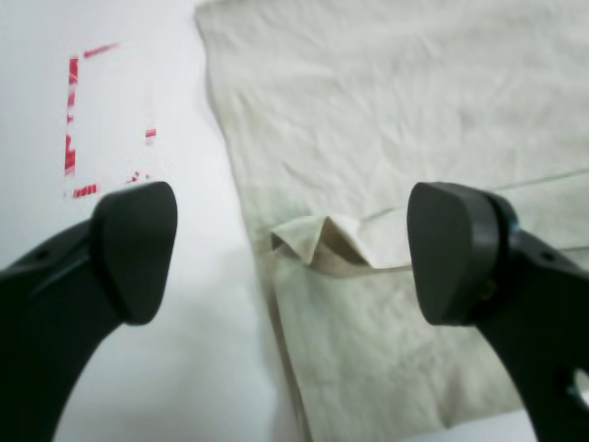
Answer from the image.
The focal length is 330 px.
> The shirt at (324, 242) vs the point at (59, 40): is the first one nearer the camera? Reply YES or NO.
YES
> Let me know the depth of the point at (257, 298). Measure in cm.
Estimated at 19.9 centimeters.
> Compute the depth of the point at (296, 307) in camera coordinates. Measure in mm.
That's 192 millimeters.
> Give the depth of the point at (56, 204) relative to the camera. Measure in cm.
I'd estimate 27.0 centimeters.
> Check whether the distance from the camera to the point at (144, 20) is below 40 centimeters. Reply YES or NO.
YES
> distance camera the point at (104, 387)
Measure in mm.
Its depth is about 208 millimeters.
